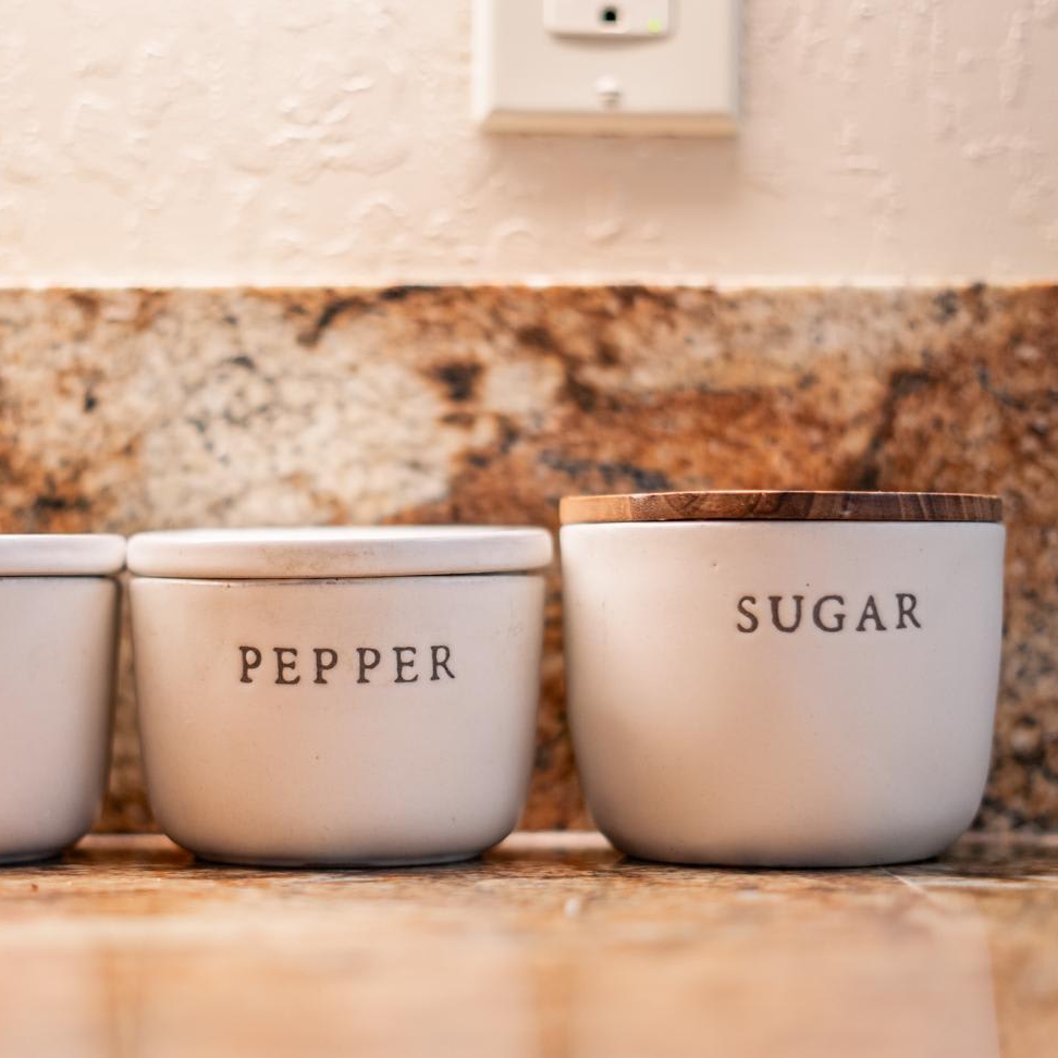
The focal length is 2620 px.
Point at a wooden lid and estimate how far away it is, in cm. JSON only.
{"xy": [784, 508], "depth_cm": 59.9}
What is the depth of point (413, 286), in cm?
69.1
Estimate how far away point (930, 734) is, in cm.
61.0
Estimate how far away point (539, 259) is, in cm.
70.0
